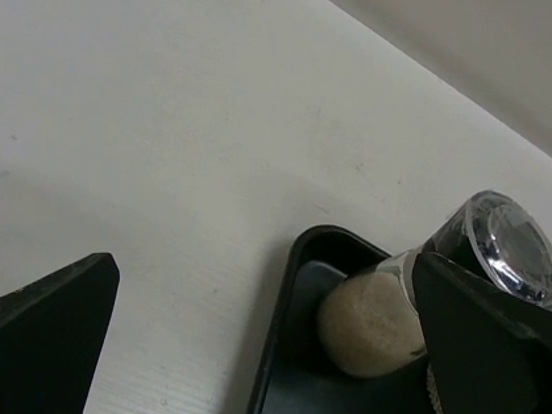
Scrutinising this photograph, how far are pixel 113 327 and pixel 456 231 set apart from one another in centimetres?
17.5

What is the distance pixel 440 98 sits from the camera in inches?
22.04

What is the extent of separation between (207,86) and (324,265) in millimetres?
157

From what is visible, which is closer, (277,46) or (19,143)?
(19,143)

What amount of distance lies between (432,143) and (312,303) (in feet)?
0.825

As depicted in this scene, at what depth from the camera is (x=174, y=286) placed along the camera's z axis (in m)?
0.288

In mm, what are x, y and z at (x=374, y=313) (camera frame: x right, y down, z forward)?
(55, 59, 283)

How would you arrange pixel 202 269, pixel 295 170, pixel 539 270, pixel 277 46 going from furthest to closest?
1. pixel 277 46
2. pixel 295 170
3. pixel 202 269
4. pixel 539 270

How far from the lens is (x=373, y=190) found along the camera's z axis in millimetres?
420

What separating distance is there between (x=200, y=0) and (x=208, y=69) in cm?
7.9

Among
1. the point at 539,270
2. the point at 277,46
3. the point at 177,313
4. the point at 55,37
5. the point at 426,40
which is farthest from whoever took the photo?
the point at 426,40

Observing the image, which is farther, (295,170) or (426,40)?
(426,40)

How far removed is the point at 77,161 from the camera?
0.295m

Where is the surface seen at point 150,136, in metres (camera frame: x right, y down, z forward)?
(-0.081, -0.045, 0.331)

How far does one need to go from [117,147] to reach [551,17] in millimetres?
473

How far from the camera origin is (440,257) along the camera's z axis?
13.3 centimetres

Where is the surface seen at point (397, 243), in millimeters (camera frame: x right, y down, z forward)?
(95, 29, 403)

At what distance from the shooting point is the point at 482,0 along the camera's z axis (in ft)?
1.765

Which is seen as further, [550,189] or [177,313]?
[550,189]

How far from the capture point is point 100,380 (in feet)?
0.802

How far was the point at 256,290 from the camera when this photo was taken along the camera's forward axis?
0.314 m

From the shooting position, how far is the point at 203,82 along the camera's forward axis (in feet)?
1.250

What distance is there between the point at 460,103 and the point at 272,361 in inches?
16.65
